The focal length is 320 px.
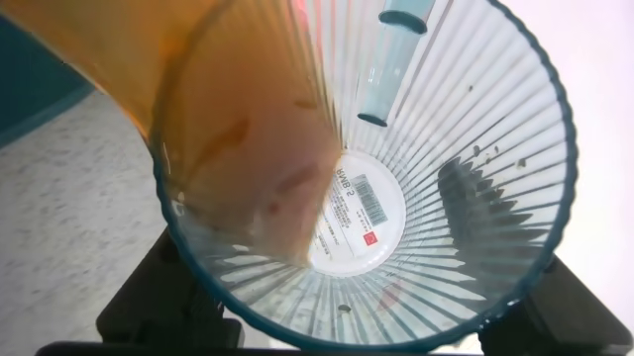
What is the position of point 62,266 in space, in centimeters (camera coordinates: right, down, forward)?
(-18.4, 6.2, 23.3)

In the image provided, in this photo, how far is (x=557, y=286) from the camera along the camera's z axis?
73mm

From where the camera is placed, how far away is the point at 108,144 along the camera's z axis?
0.241 meters

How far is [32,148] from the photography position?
0.192 meters

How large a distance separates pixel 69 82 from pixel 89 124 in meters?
0.110

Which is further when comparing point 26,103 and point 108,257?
point 108,257

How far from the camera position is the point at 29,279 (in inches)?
8.37

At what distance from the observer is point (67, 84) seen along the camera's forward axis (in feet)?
0.421

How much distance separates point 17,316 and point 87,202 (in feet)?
0.276

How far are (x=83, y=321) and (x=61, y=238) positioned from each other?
0.280 ft

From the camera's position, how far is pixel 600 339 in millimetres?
64

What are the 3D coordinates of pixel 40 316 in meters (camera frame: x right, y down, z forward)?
(-0.196, 0.097, 0.227)

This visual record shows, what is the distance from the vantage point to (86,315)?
26.5 centimetres

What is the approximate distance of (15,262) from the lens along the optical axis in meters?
0.201

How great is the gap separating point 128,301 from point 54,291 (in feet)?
0.745

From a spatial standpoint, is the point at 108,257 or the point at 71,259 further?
the point at 108,257

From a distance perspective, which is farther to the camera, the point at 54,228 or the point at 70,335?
the point at 70,335
